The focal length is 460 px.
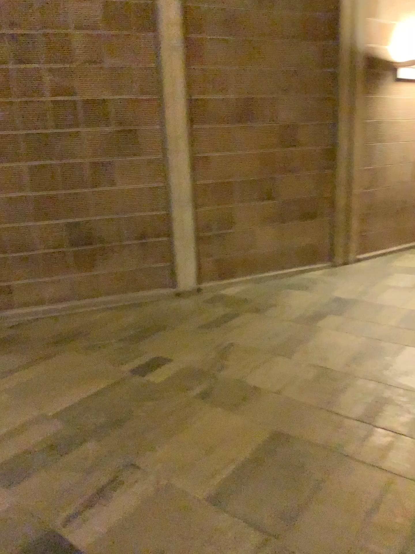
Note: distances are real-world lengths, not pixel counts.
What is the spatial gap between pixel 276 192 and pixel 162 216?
1323 mm

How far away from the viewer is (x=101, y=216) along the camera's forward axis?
4227 mm

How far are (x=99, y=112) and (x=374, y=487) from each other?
349 centimetres

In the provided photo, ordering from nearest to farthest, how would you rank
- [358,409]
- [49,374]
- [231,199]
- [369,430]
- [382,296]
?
[369,430], [358,409], [49,374], [382,296], [231,199]

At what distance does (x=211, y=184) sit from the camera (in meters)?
4.57

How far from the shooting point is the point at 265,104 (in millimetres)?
4637

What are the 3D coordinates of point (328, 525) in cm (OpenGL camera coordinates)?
(46, -95, -172)

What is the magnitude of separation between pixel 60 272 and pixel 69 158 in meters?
1.03

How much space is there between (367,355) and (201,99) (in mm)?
2747

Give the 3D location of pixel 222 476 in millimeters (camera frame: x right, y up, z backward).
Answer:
(70, -890, -2002)

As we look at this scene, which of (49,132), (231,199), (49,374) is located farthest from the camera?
(231,199)

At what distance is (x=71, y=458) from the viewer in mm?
2168

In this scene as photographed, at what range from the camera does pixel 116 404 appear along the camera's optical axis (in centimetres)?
262

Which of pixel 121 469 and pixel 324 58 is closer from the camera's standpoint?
pixel 121 469

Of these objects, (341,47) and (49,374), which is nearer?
(49,374)

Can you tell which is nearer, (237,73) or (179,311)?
(179,311)

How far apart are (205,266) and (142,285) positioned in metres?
0.69

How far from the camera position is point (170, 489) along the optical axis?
6.36 feet

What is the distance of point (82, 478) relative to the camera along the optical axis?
2033 millimetres

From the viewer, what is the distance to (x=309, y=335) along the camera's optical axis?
3445 mm

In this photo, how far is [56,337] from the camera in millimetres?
3668

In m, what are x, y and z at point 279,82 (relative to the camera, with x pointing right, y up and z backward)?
(0.73, 1.90, -4.64)

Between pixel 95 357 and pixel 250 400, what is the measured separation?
1.24 metres
